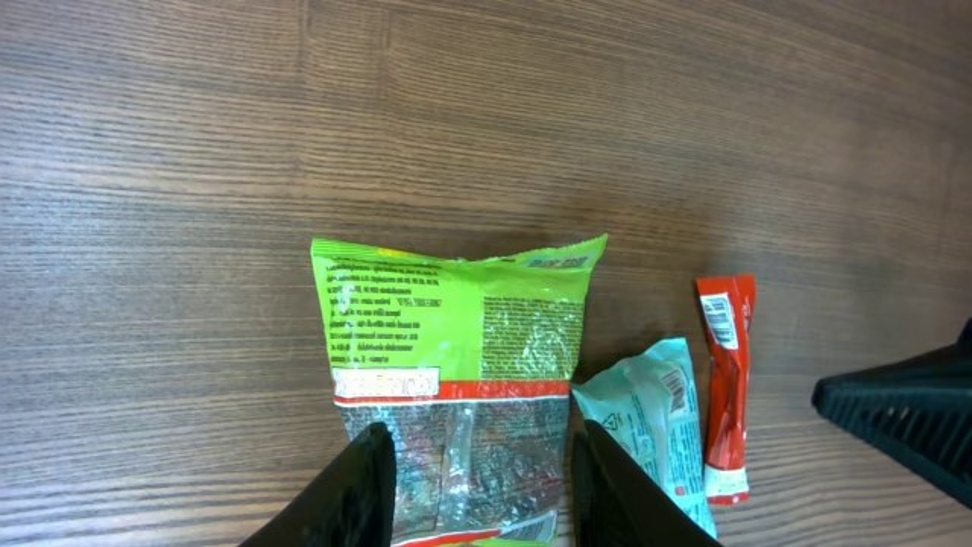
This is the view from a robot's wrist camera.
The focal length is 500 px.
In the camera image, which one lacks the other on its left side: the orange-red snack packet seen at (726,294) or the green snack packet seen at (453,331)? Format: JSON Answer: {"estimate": "the green snack packet"}
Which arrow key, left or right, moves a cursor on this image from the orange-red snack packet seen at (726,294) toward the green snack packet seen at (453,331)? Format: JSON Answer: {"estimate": "left"}
